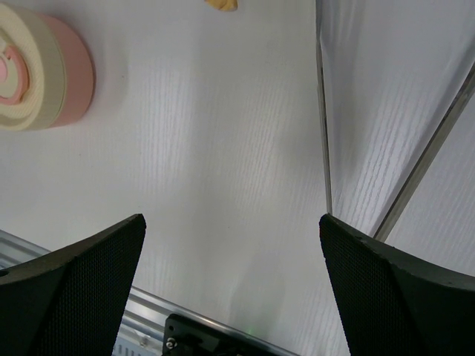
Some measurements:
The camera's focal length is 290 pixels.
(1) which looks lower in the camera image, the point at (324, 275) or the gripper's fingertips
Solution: the point at (324, 275)
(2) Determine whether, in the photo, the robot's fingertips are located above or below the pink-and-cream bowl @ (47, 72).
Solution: below
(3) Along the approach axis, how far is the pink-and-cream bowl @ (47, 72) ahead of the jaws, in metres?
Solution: about 0.160 m
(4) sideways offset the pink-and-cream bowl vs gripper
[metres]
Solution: 0.166 m left
